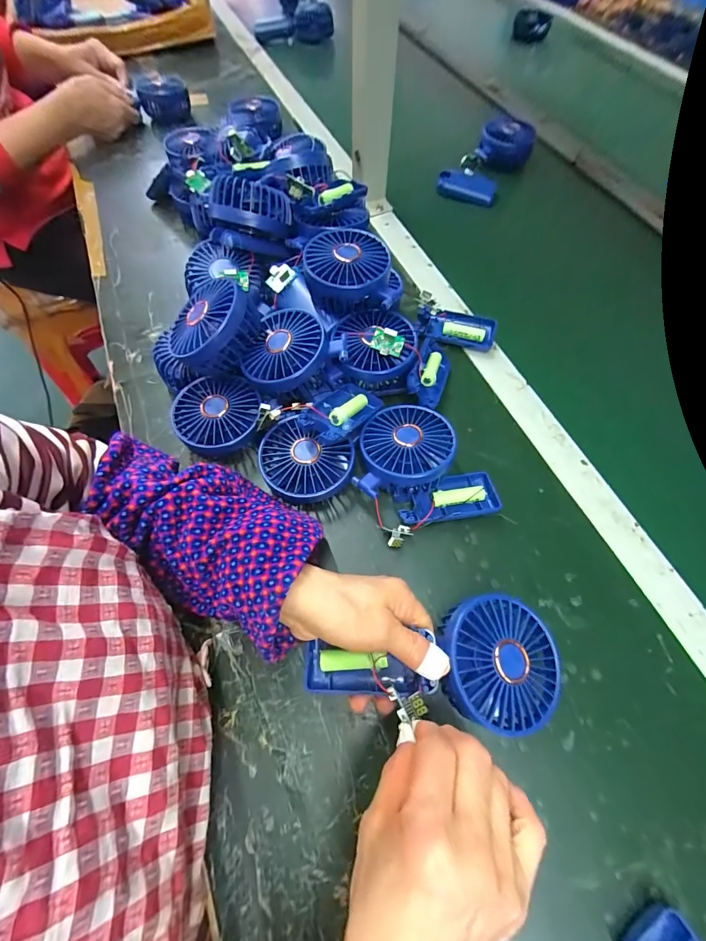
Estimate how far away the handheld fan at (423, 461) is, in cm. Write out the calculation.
Endpoints: (382, 409), (448, 521)
True size ≈ 12.2 cm
Apparent size = sqrt((448 - 382)^2 + (521 - 409)^2) = 130 px
Focal length ≈ 370 px
Depth = focal length * true size / apparent size = 370 * 12.2 / 130 = 34.7 cm
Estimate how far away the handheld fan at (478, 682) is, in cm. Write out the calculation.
Endpoints: (308, 645), (560, 693)
True size ≈ 18.0 cm
Apparent size = sqrt((560 - 308)^2 + (693 - 645)^2) = 257 px
Depth = focal length * true size / apparent size = 370 * 18.0 / 257 = 25.9 cm
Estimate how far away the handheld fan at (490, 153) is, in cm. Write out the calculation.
Endpoints: (527, 123), (455, 200)
True size ≈ 17.5 cm
Apparent size = sqrt((527 - 455)^2 + (200 - 123)^2) = 105 px
Depth = focal length * true size / apparent size = 370 * 17.5 / 105 = 61.7 cm
